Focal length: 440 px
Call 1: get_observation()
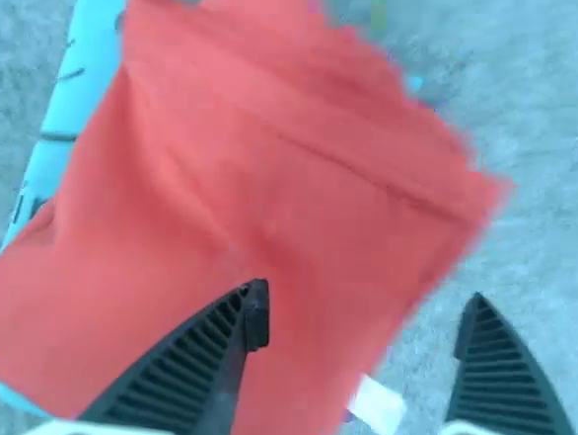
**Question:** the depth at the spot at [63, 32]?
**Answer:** 21.5 centimetres

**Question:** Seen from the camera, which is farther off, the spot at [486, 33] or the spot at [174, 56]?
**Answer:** The spot at [486, 33]

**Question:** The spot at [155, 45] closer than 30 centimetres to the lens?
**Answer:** Yes

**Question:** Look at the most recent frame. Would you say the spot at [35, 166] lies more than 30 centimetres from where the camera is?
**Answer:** No

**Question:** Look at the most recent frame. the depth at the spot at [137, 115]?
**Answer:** 18.0 centimetres

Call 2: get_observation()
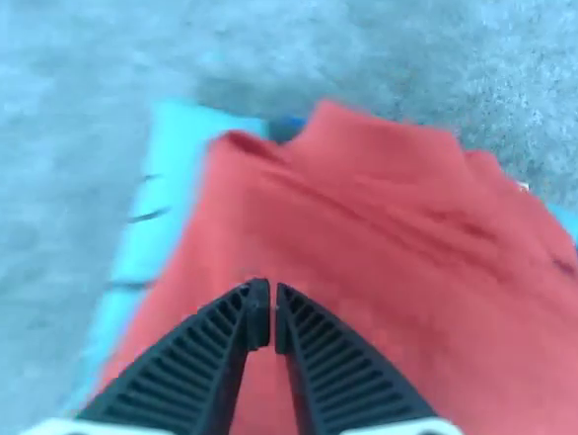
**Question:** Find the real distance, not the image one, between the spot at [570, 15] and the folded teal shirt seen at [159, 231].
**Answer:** 22.7 centimetres

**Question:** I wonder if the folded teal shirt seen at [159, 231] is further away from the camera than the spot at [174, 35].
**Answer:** No

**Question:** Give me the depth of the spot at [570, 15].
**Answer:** 22.3 centimetres

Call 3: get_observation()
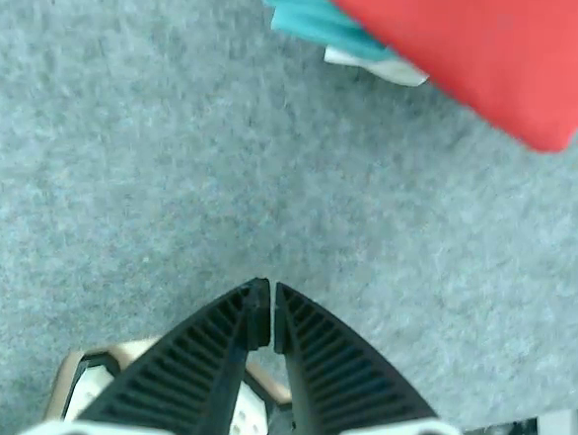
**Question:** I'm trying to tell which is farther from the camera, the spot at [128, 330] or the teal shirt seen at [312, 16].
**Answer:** The spot at [128, 330]

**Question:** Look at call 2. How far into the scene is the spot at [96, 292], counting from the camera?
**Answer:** 18.7 centimetres

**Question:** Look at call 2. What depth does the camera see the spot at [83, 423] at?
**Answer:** 7.5 centimetres

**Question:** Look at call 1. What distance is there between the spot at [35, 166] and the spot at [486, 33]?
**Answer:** 25.8 centimetres

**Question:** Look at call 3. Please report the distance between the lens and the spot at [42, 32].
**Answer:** 20.4 centimetres

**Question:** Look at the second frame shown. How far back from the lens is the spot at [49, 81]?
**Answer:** 18.7 centimetres

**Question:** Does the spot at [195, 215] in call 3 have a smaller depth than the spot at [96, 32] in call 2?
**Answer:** No

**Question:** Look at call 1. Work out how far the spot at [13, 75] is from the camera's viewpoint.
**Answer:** 21.1 centimetres

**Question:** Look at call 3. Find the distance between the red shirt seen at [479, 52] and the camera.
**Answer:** 15.4 centimetres

